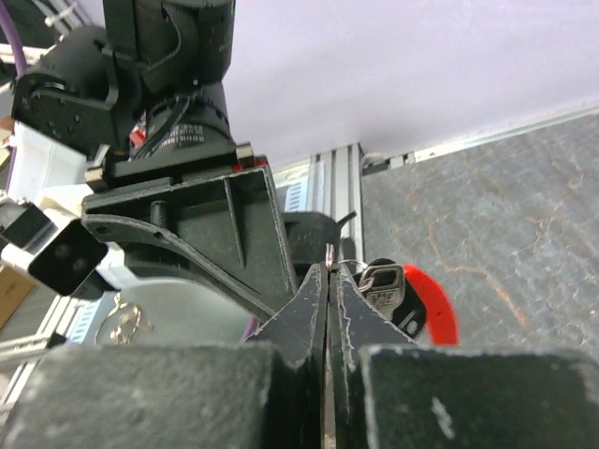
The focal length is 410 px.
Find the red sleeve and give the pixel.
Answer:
(439, 313)

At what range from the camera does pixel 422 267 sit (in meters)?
0.49

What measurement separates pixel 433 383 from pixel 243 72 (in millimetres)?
641

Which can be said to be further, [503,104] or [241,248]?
[503,104]

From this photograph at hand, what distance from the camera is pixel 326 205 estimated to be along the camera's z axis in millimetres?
629

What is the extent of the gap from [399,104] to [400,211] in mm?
188

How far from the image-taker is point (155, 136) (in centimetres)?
24.6

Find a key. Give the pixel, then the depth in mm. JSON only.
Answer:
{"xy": [386, 286], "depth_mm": 160}

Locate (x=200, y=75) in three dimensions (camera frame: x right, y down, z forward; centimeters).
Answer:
(-6.0, -9.1, 25.3)

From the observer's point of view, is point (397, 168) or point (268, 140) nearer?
point (397, 168)

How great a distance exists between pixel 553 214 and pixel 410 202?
0.18 meters

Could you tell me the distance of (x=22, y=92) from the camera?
270 mm

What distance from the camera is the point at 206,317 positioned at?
23.02 inches

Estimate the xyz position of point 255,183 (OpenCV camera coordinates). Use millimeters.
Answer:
(-23, -22, 218)

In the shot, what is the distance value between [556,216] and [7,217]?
0.51 m

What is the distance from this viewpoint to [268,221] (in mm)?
212

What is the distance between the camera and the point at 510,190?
503mm

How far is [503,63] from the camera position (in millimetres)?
563

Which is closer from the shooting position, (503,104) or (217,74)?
(217,74)
